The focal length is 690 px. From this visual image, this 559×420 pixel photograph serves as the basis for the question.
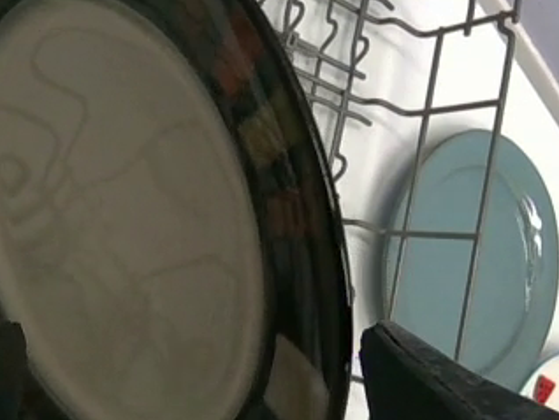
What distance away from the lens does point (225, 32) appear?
163 mm

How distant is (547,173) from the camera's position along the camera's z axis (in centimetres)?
63.9

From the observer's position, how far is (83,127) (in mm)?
221

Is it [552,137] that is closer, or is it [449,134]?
[449,134]

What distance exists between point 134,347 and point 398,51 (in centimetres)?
35.1

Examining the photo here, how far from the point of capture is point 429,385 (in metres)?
0.100

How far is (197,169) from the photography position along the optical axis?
193mm

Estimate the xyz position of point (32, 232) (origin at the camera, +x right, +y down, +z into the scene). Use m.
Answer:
(-0.093, 0.009, 0.252)

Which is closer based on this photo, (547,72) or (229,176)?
(229,176)

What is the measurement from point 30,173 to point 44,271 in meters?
0.039

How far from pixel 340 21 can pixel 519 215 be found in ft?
0.779

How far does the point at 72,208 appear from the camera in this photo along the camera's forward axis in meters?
0.237

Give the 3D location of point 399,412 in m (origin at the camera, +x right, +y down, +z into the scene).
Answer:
(0.020, 0.034, 0.116)

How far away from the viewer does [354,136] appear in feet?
1.581

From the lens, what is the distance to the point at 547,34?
0.619 m

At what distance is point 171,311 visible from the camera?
0.215 meters

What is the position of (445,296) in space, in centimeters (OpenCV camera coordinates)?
(12.5, 6.6, 53.2)

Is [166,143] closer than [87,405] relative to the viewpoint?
Yes

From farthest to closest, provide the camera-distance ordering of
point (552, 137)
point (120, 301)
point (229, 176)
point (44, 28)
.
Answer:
1. point (552, 137)
2. point (120, 301)
3. point (44, 28)
4. point (229, 176)

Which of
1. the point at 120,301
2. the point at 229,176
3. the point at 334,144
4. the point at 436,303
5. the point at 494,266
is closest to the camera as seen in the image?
the point at 229,176

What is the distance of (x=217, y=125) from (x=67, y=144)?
73 mm

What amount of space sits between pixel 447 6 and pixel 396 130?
115 mm

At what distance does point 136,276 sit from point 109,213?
2.3 cm
